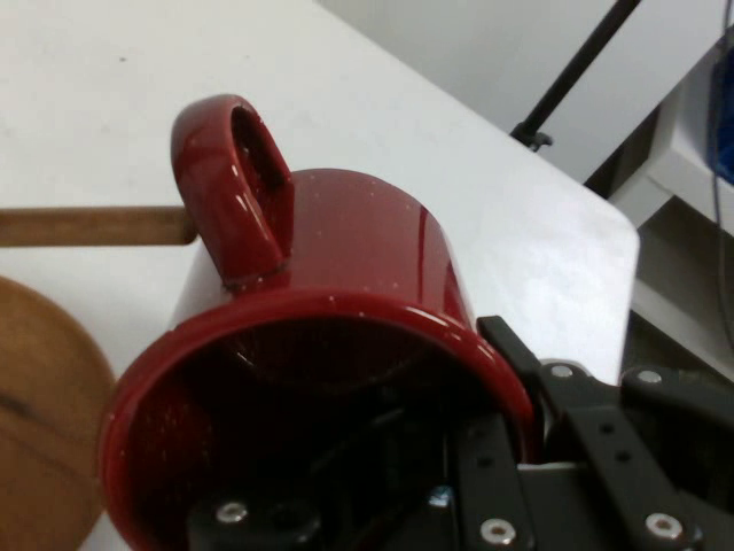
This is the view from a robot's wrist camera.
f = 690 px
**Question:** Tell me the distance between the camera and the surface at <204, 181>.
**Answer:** 130 millimeters

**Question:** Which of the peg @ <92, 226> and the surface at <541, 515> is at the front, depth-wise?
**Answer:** the surface at <541, 515>

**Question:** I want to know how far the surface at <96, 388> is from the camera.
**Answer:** 272 millimeters

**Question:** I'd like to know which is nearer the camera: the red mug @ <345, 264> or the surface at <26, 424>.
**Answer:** the red mug @ <345, 264>

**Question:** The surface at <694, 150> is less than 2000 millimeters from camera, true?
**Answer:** yes

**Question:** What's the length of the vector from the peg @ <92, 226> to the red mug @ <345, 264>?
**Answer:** 60 millimeters

